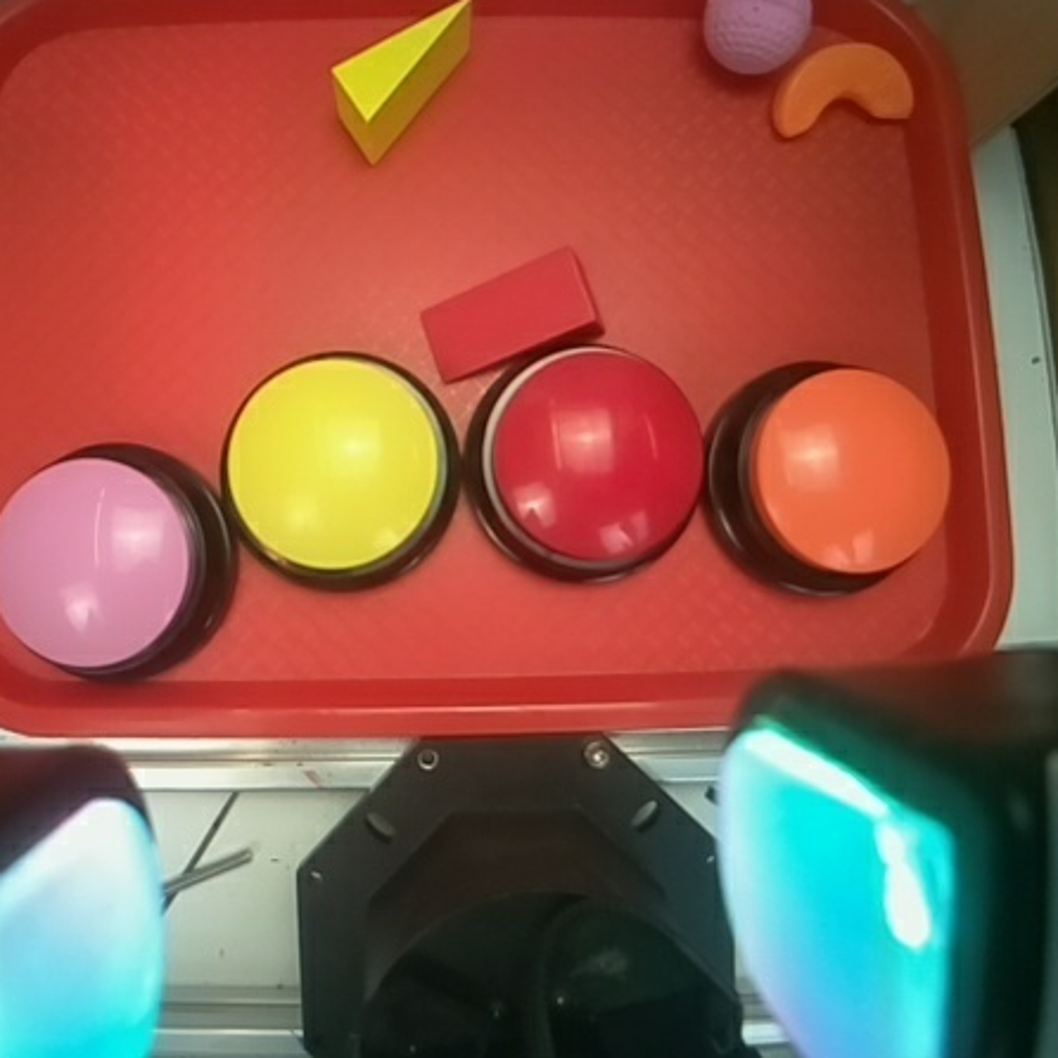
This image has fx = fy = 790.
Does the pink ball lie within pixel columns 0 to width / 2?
no
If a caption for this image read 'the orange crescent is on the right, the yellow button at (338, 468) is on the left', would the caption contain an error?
no
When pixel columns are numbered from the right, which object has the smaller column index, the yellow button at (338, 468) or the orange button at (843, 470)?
the orange button
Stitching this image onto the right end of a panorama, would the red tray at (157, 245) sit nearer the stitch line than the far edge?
yes
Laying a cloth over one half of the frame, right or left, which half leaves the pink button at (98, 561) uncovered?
right
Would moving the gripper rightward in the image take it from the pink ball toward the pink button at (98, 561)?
no
